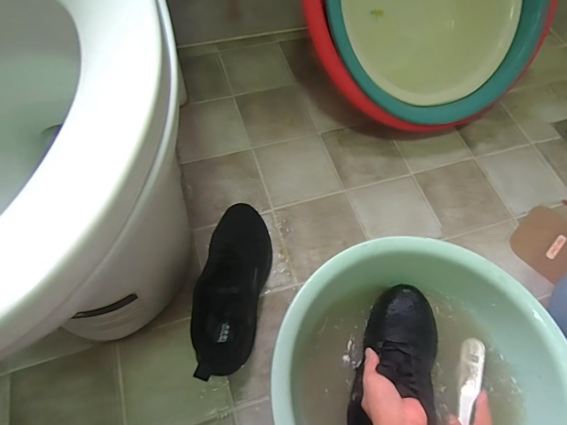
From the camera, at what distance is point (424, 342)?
51.3cm

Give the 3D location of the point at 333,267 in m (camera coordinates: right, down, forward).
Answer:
(0.071, 0.078, 0.517)

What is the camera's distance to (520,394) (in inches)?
20.12

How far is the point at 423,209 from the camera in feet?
2.369

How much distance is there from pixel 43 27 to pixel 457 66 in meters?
0.828

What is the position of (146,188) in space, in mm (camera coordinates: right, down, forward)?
(-98, -18, 264)

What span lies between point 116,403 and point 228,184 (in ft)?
1.343

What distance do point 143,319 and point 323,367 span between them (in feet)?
0.917

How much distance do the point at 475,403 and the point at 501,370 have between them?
7.0cm

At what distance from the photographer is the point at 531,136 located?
0.821 metres

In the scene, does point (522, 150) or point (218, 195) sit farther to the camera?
point (522, 150)

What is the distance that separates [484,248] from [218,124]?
0.594 m

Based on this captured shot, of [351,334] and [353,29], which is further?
[353,29]

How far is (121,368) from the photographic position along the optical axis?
56.9 cm

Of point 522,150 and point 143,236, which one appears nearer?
point 143,236

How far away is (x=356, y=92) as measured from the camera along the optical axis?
676 millimetres

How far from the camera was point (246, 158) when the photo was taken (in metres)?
0.754

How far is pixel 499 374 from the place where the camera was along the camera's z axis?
0.537 meters

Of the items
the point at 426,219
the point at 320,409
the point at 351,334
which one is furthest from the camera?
the point at 426,219

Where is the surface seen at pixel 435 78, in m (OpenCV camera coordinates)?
(0.359, -0.317, 0.861)

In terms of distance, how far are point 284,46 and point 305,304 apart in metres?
0.695

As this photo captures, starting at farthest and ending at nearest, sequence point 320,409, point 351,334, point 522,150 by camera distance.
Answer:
point 522,150, point 351,334, point 320,409

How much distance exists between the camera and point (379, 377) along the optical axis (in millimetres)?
459
